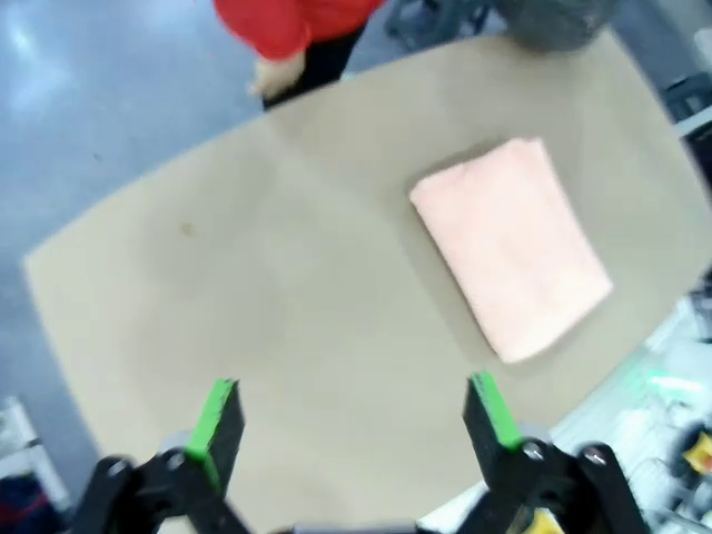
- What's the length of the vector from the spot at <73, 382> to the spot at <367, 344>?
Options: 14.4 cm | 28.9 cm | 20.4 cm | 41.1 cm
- 41.1 cm
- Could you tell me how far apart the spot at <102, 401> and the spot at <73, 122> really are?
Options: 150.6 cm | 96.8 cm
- 150.6 cm
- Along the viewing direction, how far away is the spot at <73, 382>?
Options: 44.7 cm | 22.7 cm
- 44.7 cm
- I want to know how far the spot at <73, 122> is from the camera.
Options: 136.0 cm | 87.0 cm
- 136.0 cm
